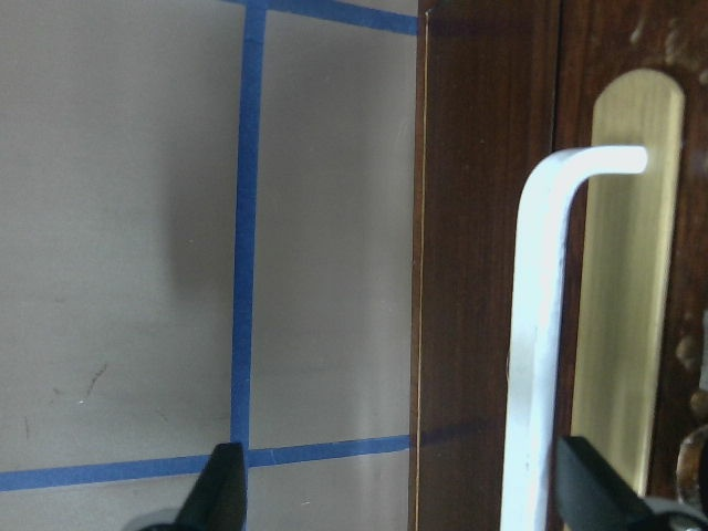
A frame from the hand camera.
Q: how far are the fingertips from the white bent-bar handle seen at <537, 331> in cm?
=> 5.7
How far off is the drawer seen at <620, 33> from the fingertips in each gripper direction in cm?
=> 6.5 right, 12.6 up, 0.4 forward
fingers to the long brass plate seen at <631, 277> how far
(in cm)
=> 8.7
